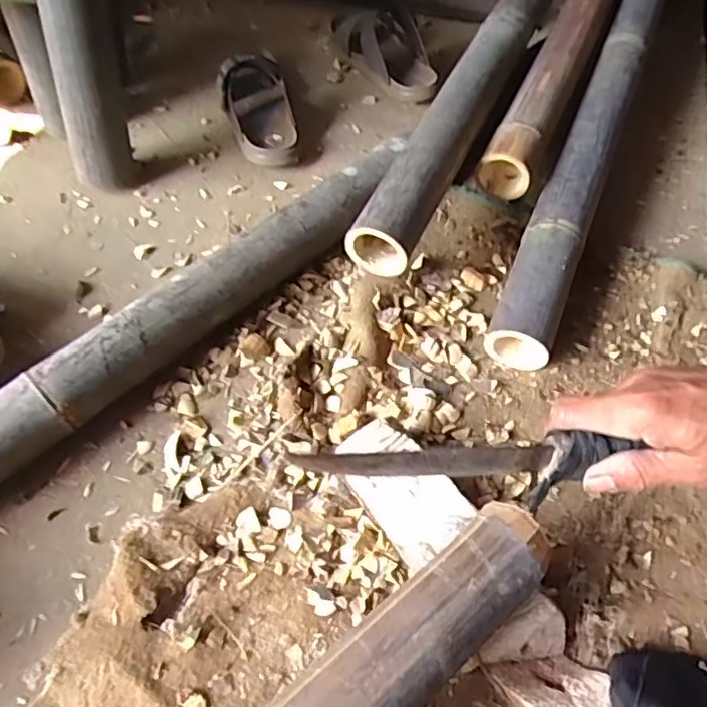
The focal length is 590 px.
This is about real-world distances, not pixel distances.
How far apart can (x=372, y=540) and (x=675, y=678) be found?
247mm

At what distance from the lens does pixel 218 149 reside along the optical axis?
2.771 feet

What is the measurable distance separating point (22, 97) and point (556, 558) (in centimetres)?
93.3

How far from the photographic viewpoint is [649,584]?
19.92 inches

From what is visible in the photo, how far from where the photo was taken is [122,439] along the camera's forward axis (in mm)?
579

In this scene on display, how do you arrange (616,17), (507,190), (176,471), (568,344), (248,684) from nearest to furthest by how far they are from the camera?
(248,684), (176,471), (568,344), (507,190), (616,17)

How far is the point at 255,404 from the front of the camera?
0.60 m

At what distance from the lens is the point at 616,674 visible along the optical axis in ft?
1.38

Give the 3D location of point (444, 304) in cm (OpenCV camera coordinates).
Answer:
(10.2, -5.5, 67.1)

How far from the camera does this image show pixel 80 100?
0.69m

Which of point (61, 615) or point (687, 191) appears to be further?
point (687, 191)

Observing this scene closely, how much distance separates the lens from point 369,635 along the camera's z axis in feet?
1.28

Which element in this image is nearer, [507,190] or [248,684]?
[248,684]

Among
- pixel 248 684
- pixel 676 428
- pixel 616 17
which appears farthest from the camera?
pixel 616 17

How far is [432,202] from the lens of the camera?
24.67 inches

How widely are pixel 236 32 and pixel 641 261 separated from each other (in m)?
0.75

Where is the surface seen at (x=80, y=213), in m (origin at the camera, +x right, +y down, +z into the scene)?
(-0.348, -0.178, 0.759)

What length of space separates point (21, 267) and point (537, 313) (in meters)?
0.59

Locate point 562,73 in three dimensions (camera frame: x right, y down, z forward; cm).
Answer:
(26.8, -35.9, 76.3)

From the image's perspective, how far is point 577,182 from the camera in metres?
0.69

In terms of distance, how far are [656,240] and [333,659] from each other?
63.6 cm

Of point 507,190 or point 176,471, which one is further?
point 507,190

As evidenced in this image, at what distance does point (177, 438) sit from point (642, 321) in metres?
0.52
